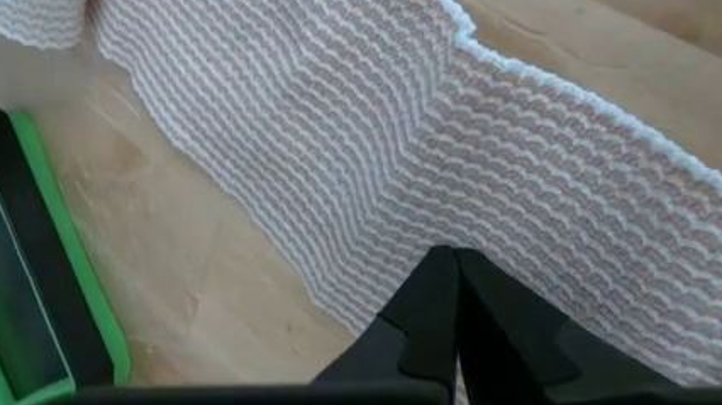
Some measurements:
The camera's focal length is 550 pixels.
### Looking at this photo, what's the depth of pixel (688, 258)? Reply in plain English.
In this image, the depth of pixel (688, 258) is roughly 8.2 centimeters.

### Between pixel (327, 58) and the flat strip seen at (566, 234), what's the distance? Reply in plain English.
Straight-line distance, pixel (327, 58) to the flat strip seen at (566, 234): 6.1 centimeters.

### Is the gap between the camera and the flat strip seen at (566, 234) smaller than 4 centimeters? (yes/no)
No.

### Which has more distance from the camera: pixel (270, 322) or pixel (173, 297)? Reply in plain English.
Of pixel (173, 297) and pixel (270, 322), the one farther from the camera is pixel (173, 297).

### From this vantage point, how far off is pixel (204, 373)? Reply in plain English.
Pixel (204, 373) is at a depth of 17.5 centimeters.

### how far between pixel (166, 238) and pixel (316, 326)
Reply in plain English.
A string stretched from pixel (166, 238) to pixel (316, 326) would measure 5.9 centimeters.

